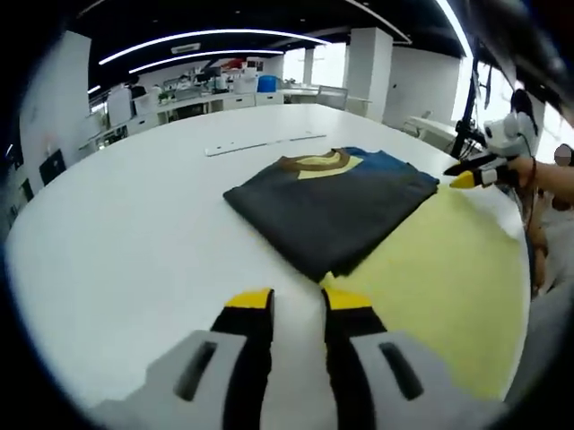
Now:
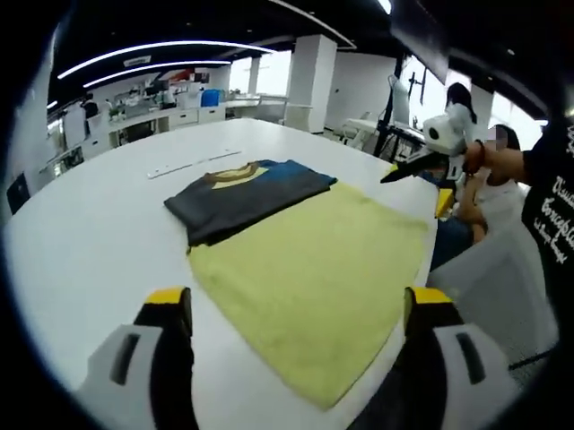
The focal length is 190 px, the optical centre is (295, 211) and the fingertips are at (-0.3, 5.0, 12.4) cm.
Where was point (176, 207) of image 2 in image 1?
[245, 200]
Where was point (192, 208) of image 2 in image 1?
[269, 202]
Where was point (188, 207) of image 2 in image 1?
[264, 201]
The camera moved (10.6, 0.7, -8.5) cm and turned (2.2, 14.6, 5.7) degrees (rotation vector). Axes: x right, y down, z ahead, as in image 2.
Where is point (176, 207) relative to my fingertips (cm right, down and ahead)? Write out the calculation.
Same point in image 1: (245, 200)
Lens distortion: too large to triangulate
Depth by eye ≈ 28.3 cm
Right of the camera ≈ -20.8 cm
Down from the camera ≈ -0.7 cm
Offset = (right, down, depth) - fingertips = (-20.8, -0.7, 28.3) - (-0.3, 5.0, 12.4) = (-20.5, -5.7, 15.9) cm
Would the fingertips close on that exact spot? no
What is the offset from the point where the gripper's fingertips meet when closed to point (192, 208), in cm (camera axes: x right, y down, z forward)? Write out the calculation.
Same point in image 1: (269, 202)
Lens distortion: too large to triangulate
Depth by eye ≈ 28.7 cm
Right of the camera ≈ -17.5 cm
Down from the camera ≈ -0.5 cm
Offset = (right, down, depth) - fingertips = (-17.5, -0.5, 28.7) - (-0.3, 5.0, 12.4) = (-17.2, -5.5, 16.3) cm
Would the fingertips close on that exact spot? no
